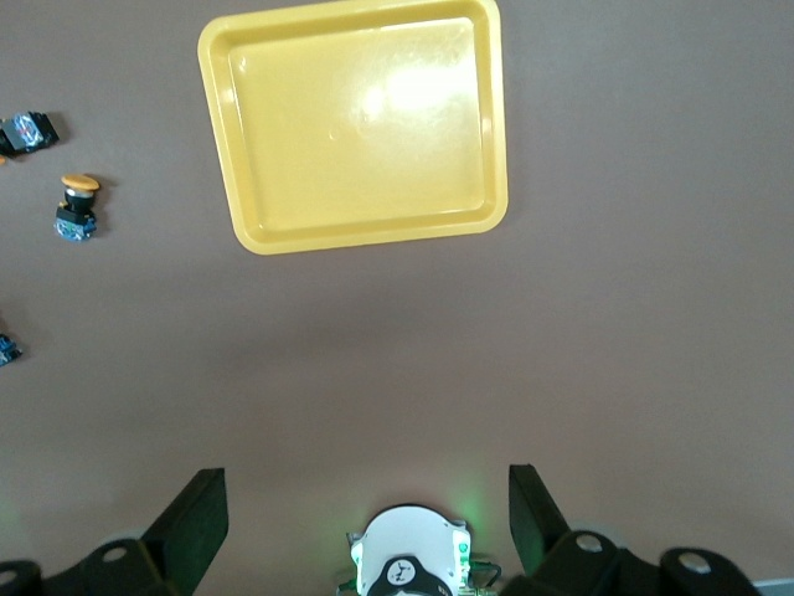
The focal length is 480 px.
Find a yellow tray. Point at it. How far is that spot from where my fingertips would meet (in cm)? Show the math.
Where the fingertips would meet: at (368, 474), depth ≈ 16.4 cm
Yellow tray: at (356, 111), depth ≈ 56.4 cm
Forward = object depth − fingertip depth = 56.4 − 16.4 = 40.0 cm
Right of the fingertips ≈ -4.0 cm
Down from the fingertips ≈ -28.2 cm
Distance = √(forward² + right² + down²) = √(40.0² + (-4.0)² + (-28.2)²) = 49.1 cm
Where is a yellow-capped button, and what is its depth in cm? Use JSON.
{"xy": [76, 180], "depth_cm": 57.5}
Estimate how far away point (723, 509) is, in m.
0.72
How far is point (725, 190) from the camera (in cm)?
57.8
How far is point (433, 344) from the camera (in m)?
0.65
